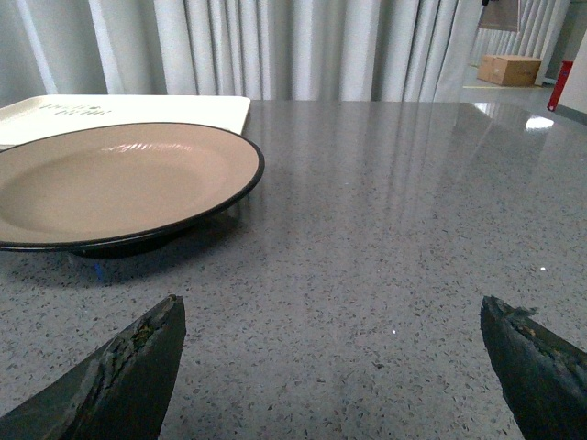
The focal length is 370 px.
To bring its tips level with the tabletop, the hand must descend 85 millimeters.
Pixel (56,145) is 46 millimeters above the tabletop.
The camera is 155 millimeters above the tabletop.
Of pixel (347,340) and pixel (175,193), pixel (347,340) is lower.
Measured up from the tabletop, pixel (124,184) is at 24 millimeters.
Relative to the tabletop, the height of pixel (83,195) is 25 millimeters.
